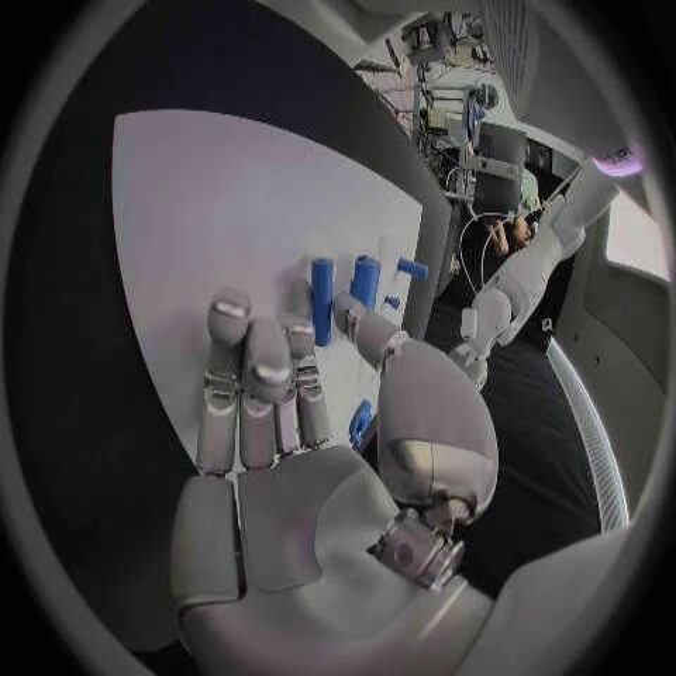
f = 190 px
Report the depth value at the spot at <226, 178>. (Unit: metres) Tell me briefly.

The estimated depth of the spot at <226, 178> from the camera is 0.075 metres.

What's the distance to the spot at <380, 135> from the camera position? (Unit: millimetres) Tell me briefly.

The spot at <380, 135> is at a depth of 153 millimetres.

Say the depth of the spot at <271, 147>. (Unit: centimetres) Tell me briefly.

Along the camera's viewing axis, the spot at <271, 147> is 8.6 centimetres out.

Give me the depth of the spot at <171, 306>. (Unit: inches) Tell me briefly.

The distance between the lens and the spot at <171, 306> is 2.9 inches.

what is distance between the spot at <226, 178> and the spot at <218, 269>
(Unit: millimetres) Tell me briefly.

Straight-line distance, the spot at <226, 178> to the spot at <218, 269>: 40 millimetres.

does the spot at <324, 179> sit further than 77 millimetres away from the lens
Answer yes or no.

Yes.

